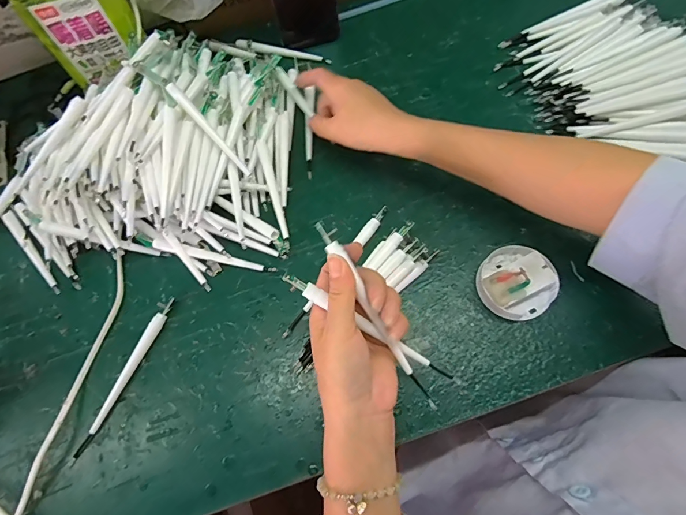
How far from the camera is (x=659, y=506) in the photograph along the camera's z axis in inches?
8.46

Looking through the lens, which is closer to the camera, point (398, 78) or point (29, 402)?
point (29, 402)

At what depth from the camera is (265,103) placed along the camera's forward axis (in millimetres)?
443

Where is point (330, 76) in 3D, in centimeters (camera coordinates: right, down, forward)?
(-1.2, -18.1, 39.4)

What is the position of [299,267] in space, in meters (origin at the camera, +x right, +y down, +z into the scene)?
(-0.044, 0.010, 0.393)

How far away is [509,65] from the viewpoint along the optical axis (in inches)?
18.37

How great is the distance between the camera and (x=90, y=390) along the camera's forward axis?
0.353 metres

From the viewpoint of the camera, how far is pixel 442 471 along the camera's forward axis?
469 millimetres

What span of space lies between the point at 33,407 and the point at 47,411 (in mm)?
14

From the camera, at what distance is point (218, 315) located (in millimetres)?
374

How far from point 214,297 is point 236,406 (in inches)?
4.09

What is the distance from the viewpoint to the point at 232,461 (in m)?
0.330

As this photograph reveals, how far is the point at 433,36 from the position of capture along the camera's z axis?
0.494 metres

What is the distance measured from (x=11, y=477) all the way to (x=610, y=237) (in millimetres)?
537

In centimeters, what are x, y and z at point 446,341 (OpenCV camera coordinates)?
(9.2, 7.5, 35.5)

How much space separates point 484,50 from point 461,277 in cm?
29.8

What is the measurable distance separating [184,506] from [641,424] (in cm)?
34.0

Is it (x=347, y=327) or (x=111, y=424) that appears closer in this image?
(x=347, y=327)

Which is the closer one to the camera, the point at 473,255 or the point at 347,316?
the point at 347,316

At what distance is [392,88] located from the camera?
467 mm

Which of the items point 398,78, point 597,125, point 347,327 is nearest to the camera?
point 347,327

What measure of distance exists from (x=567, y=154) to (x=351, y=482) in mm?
284

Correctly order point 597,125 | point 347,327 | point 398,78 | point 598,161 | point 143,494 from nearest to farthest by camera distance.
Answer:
point 347,327 < point 598,161 < point 143,494 < point 597,125 < point 398,78
